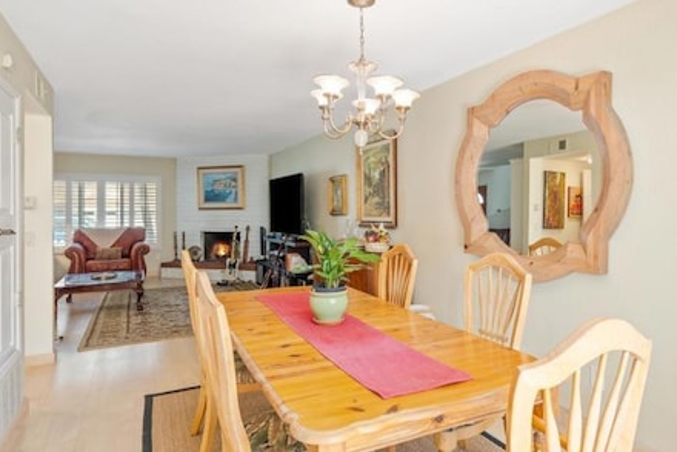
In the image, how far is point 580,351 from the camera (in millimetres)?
861

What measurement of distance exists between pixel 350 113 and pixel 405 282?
243 cm

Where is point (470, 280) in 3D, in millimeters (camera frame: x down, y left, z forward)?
(271, -666, 2204)

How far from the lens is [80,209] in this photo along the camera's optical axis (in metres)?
8.27

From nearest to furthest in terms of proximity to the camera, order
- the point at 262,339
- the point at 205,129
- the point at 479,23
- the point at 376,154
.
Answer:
1. the point at 262,339
2. the point at 479,23
3. the point at 376,154
4. the point at 205,129

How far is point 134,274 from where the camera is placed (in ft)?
19.5

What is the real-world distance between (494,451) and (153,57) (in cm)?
324

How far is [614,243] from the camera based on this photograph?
226cm

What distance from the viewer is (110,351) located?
418 cm

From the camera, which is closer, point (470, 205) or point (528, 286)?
point (528, 286)

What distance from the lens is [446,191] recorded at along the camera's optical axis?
3.52 meters

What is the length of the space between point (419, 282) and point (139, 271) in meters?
3.96

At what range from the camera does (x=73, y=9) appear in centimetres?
242

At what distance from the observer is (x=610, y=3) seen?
84.9 inches

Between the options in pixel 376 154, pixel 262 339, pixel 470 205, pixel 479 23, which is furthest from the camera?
pixel 376 154

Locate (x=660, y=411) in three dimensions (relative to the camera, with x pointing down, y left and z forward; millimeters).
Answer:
(900, -1573, 2086)

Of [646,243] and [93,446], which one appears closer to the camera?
[646,243]

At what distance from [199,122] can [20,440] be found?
3.64 meters

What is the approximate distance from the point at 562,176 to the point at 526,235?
45 centimetres

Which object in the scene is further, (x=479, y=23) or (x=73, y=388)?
(x=73, y=388)

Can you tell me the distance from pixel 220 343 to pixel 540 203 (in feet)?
7.03

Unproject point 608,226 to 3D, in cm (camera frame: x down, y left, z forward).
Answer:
(0, -142, 224)

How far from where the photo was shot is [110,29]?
2.68 m
